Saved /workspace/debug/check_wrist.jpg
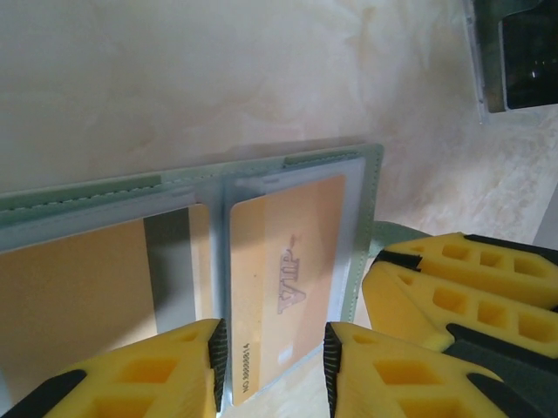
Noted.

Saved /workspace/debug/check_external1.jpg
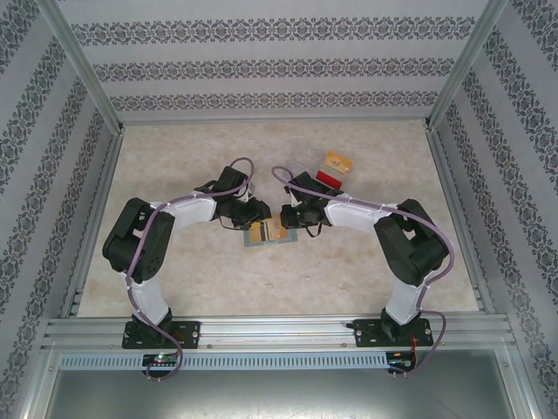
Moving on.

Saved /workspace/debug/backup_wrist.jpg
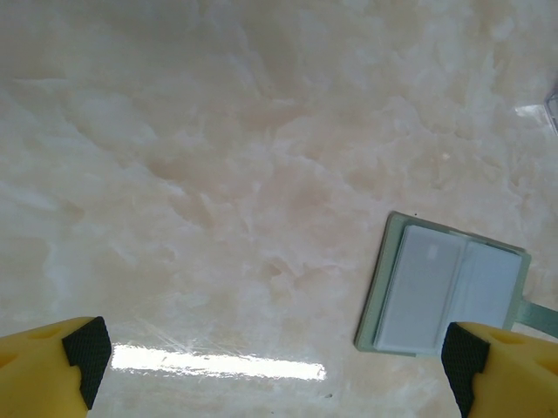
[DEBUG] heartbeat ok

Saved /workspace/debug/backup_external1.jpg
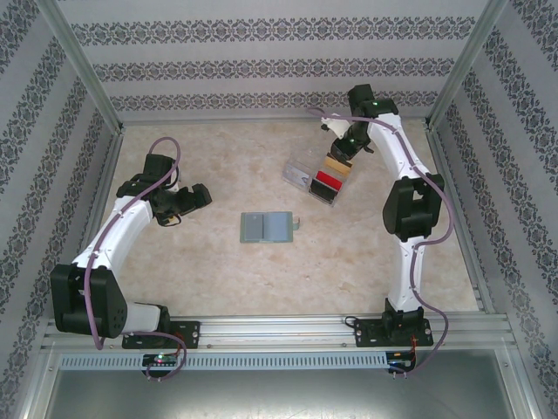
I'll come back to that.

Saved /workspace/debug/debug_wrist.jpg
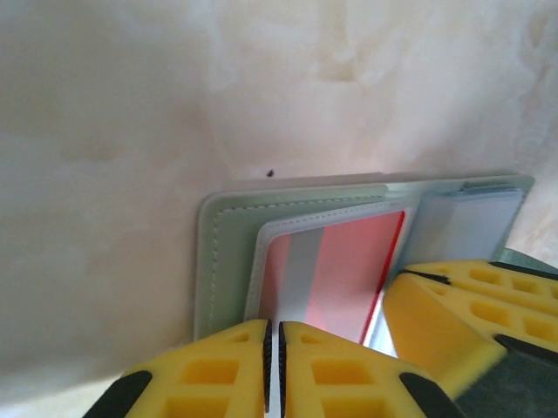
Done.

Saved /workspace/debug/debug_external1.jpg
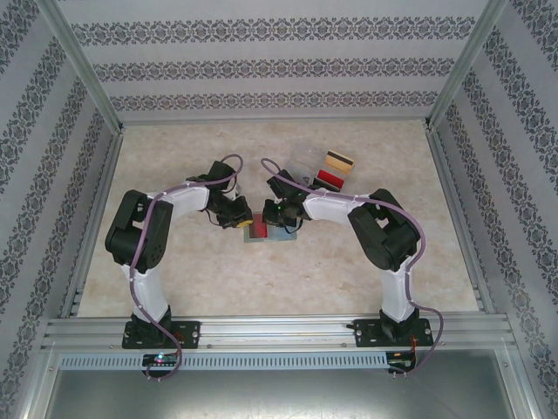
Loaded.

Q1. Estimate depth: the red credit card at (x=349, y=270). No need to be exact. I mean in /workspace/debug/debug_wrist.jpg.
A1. 109 millimeters

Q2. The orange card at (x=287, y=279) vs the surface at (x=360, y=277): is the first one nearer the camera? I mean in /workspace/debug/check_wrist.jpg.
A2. yes

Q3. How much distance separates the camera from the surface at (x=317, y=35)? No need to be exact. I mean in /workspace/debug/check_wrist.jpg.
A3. 113 millimeters

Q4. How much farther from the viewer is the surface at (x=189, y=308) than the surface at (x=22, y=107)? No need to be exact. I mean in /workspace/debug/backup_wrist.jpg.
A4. 40 millimeters

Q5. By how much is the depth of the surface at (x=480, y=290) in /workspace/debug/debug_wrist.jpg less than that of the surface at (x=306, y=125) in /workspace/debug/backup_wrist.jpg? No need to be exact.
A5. 112 millimeters

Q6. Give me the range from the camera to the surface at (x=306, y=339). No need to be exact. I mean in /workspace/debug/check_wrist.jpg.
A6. 156 millimeters

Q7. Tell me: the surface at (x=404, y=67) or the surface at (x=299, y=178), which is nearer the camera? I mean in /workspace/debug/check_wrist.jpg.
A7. the surface at (x=299, y=178)

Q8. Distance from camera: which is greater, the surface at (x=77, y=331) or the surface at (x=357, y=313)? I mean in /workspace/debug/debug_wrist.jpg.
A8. the surface at (x=357, y=313)

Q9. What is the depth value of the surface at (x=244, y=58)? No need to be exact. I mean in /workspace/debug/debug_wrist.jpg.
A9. 67 millimeters

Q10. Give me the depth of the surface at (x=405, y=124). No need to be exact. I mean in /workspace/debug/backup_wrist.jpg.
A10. 247 millimeters

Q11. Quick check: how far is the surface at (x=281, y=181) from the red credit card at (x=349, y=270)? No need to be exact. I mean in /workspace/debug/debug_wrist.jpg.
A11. 42 millimeters

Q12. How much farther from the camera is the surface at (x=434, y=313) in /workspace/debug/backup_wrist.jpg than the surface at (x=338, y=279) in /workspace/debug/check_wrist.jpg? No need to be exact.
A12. 109 millimeters

